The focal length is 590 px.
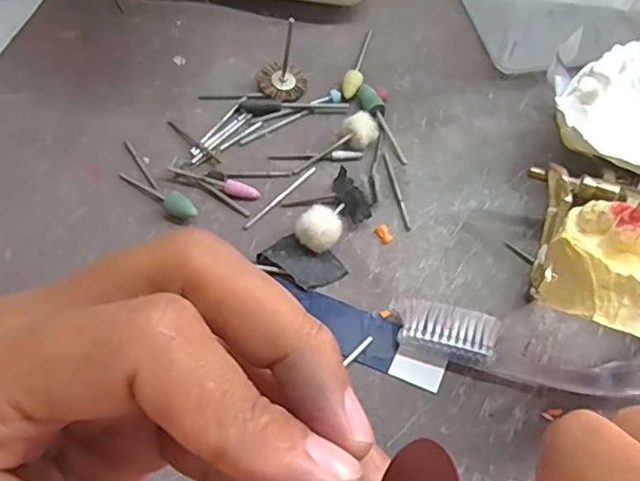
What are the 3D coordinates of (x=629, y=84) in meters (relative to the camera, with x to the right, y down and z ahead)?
(0.136, -0.069, 0.257)

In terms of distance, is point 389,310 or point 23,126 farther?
point 23,126

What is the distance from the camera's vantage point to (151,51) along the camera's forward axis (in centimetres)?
31.5

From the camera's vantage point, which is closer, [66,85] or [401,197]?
[401,197]

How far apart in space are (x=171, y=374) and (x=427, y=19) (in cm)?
28.4

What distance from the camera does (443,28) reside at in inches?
12.68

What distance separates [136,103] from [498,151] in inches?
7.15

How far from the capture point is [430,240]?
25.4cm

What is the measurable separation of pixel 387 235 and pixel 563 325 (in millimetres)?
79

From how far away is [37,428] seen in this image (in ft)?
0.335

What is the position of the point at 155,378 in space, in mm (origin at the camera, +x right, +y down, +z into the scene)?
(-26, 22, 94)

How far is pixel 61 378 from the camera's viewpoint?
96mm

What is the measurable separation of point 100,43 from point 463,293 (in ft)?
0.780

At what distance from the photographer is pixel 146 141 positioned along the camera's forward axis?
11.24 inches

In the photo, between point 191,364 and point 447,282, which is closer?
point 191,364

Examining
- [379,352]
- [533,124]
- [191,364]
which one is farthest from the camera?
[533,124]

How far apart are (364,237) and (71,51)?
0.199 meters

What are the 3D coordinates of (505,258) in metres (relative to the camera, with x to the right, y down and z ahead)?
(0.079, 0.008, 0.249)

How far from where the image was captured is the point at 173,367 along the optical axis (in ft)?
0.312

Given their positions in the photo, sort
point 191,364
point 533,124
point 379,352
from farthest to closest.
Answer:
point 533,124, point 379,352, point 191,364

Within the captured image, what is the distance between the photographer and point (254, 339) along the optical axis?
0.366 feet

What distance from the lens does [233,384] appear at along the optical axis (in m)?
0.100

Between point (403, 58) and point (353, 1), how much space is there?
0.042m
